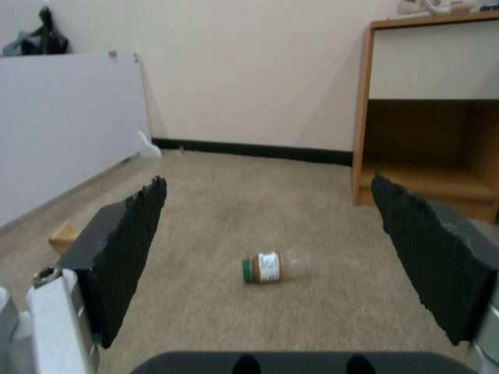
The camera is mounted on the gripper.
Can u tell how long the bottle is about 17.5 centimetres
